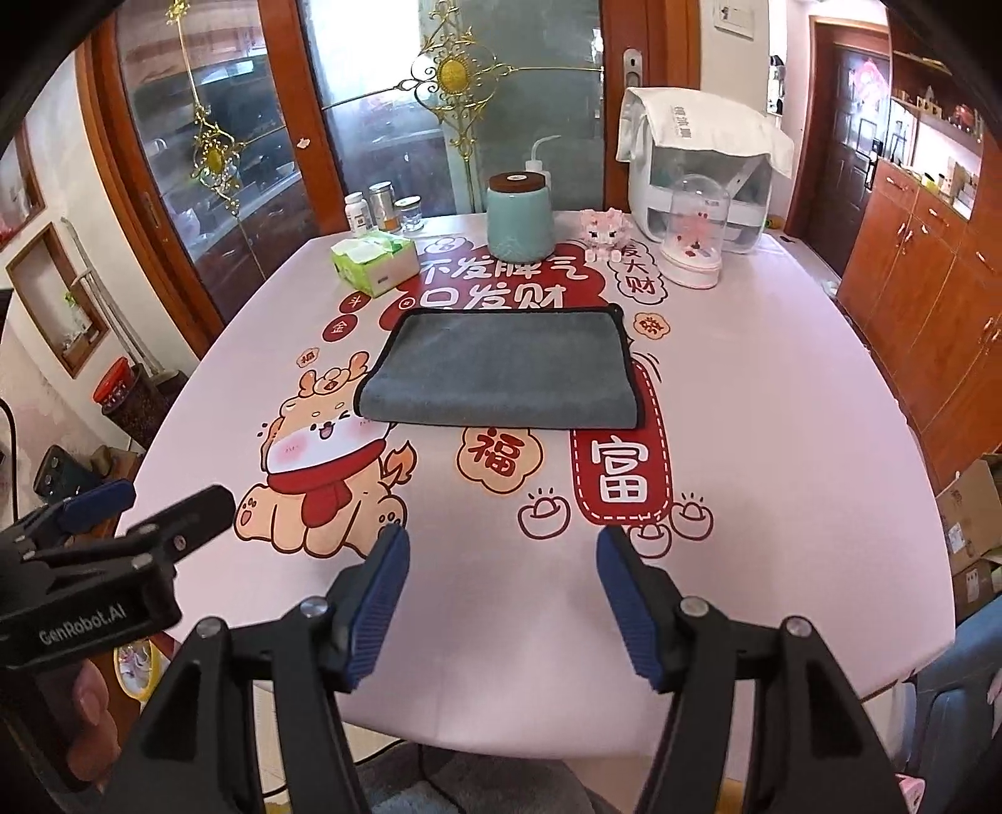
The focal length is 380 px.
Real-world size check: the teal container at column 520, row 213 or the grey towel at column 446, row 369, which is smaller? teal container
In relation to the grey towel at column 446, row 369, is the pink toy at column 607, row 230 right or left in the image? right
quick one: does the green tissue pack move right or left to get to the pink toy? right
Answer up or down. In the frame, which way is the teal container at column 520, row 213 from the grey towel at column 446, row 369? up
The grey towel at column 446, row 369 remains still. In the picture, must the pink toy travel down or up to get to it? down
